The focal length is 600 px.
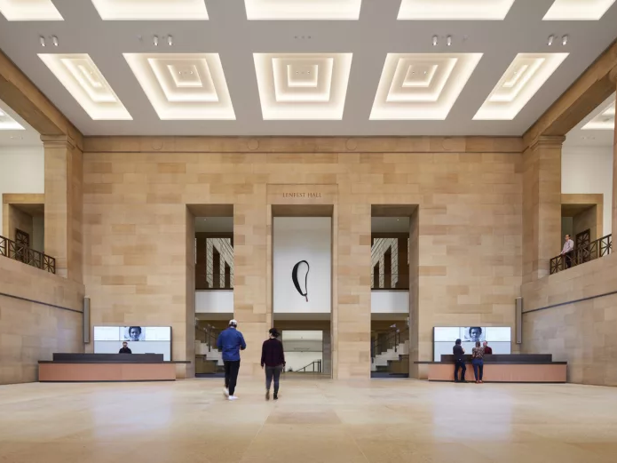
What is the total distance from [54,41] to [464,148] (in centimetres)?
1474

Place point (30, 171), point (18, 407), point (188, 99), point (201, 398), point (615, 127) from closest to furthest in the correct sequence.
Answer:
point (18, 407)
point (201, 398)
point (615, 127)
point (188, 99)
point (30, 171)

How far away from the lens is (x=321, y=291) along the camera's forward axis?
96.0 ft

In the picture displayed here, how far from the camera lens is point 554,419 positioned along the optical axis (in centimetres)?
788

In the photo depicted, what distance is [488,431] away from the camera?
265 inches

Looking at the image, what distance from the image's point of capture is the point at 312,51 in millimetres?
16986

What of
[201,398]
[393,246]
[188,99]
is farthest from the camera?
[393,246]

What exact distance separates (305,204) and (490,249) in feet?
23.7

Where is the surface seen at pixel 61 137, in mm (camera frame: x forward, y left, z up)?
(21241, 8811, 3360)

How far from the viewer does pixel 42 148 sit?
79.7ft

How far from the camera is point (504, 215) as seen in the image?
22859mm

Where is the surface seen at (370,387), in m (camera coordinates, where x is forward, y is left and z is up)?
(15.67, -1.63, -4.10)

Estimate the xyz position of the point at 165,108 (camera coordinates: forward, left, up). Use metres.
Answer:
(21.15, 5.07, 4.35)

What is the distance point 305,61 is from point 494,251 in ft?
33.5

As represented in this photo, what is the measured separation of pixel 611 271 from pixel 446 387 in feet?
17.8

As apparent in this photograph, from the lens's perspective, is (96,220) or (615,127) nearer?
(615,127)

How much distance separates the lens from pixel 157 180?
75.0 ft

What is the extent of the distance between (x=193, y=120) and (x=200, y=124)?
1.66ft

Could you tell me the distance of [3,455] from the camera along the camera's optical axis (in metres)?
5.26

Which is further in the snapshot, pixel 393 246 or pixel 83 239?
pixel 393 246

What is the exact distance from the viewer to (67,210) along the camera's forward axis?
21.4m

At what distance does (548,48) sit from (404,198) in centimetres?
798

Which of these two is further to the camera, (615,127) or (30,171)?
(30,171)
